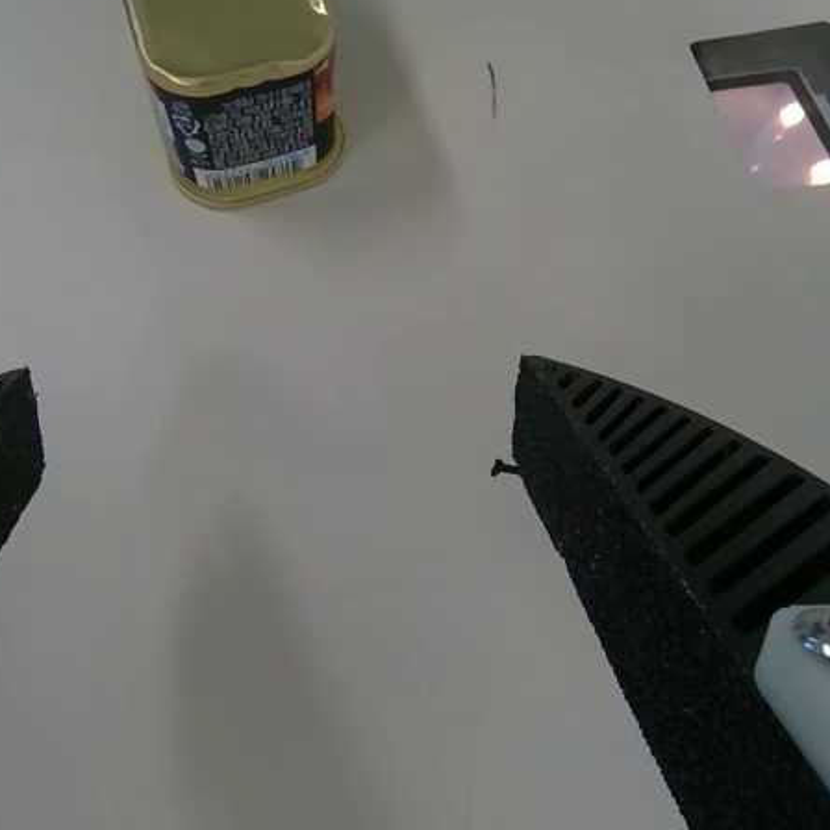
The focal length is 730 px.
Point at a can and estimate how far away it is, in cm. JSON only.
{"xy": [236, 52], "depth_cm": 18.7}
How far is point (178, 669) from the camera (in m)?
0.186
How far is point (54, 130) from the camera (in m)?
0.244
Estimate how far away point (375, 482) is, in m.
0.202
